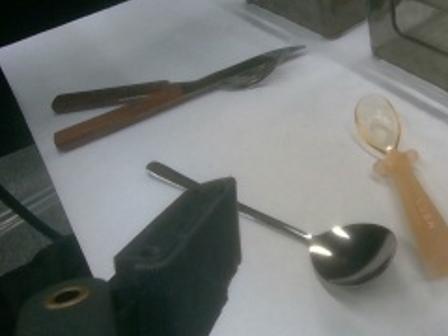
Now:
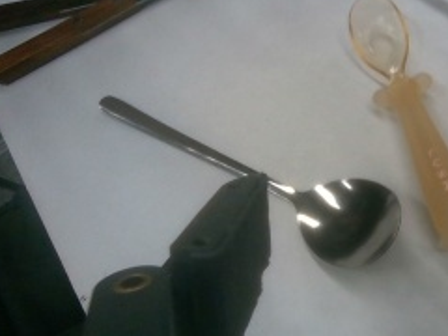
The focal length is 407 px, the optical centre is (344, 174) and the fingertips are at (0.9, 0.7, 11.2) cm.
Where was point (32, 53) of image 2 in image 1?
[92, 128]
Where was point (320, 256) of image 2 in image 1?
[325, 279]
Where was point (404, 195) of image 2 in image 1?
[398, 237]
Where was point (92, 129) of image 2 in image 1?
[137, 187]
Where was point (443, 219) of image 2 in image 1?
[428, 250]
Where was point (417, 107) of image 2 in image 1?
[407, 173]
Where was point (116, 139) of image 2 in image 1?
[157, 195]
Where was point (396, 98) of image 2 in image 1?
[391, 166]
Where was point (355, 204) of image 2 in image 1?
[359, 238]
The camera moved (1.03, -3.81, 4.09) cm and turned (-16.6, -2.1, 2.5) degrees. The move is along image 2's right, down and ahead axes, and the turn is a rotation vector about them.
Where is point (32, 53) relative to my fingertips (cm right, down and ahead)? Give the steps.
Match in image 1: (92, 128)
Lens distortion: small
Corrected for the turn = (92, 128) rotated by (16.6, 2.1, -2.5) degrees = (90, 15)
Shift in x = 90 − 32 = 58 px
Pixels from centre = 90 − 344 = -254 px
Depth = (focal length × move right − pixels from centre × move ahead) / shift = (407 × 1.03 − (-254) × 4.09) / 58 = (419.21 − (-1038.86)) / 58 = 1458.07 / 58 = 25.1 cm
Right of the camera ≈ -19.4 cm
Down from the camera ≈ -7.6 cm
From the fingertips = (right, down, depth) − fingertips = (-19.4, -7.6, 25.1) − (0.9, 0.7, 11.2) = (-20.3, -8.3, 13.9) cm
Would closing now pinch that exact spot? no
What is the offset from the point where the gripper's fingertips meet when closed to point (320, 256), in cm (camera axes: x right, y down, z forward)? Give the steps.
Match in image 1: (325, 279)
Lens distortion: small
Corrected for the turn = (325, 279) rotated by (16.6, 2.1, -2.5) degrees = (342, 159)
Shift in y = 159 − 256 = -97 px
Pixels from centre = 159 − 174 = -15 px
Depth = (focal length × move down − pixels from centre × move ahead) / shift = (407 × (-3.81) − (-15) × 4.09) / (-97) = (-1550.67 − (-61.35)) / (-97) = -1489.32 / (-97) = 15.4 cm
Right of the camera = (x − centre x) × depth / focal length = (320 − 344) × 15.4 / 407 = -0.9 cm
Down from the camera = (y − centre y) × depth / focal length = (256 − 174) × 15.4 / 407 = 3.1 cm
From the fingertips = (right, down, depth) − fingertips = (-0.9, 3.1, 15.4) − (0.9, 0.7, 11.2) = (-1.8, 2.4, 4.2) cm
Would closing now pinch that exact spot? no
